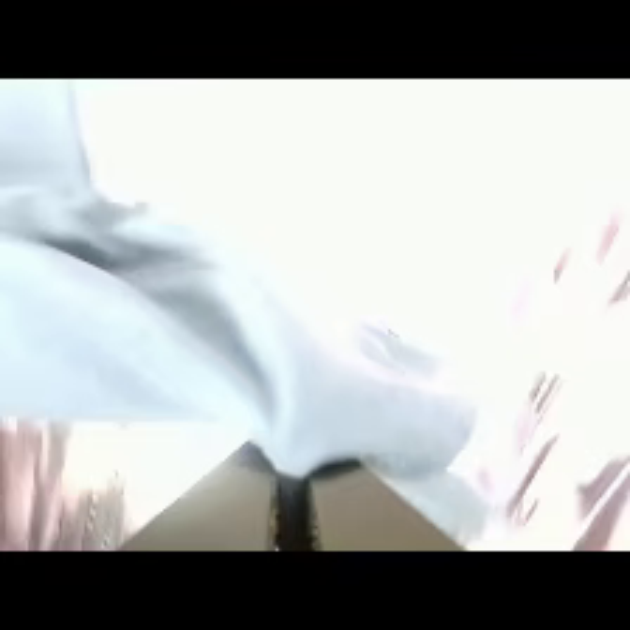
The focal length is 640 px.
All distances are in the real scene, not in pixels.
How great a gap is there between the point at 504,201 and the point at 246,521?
35.2cm

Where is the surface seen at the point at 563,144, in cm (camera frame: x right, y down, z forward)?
(17.6, -12.5, 39.5)

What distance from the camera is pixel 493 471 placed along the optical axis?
412 mm

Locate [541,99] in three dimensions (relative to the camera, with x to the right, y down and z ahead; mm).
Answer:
(162, -152, 393)

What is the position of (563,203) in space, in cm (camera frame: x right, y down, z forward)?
(17.8, -9.0, 39.8)

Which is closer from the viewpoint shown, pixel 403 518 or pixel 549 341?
pixel 403 518

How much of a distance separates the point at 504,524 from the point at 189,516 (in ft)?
1.159

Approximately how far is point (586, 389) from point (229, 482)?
344mm

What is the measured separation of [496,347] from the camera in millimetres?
409

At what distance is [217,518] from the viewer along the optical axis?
0.345ft

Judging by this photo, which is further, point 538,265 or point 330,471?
point 538,265

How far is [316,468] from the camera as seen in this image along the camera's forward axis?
13.5 cm

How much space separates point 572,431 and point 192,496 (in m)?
0.352

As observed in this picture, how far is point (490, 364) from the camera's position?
1.343 ft

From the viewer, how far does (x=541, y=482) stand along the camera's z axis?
1.333ft

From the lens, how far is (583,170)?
1.294 feet

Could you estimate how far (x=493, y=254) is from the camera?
40.3cm

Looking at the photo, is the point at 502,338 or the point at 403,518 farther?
the point at 502,338

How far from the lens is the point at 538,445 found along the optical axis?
408mm

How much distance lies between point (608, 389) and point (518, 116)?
0.176 meters

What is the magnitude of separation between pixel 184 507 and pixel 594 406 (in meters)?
0.359
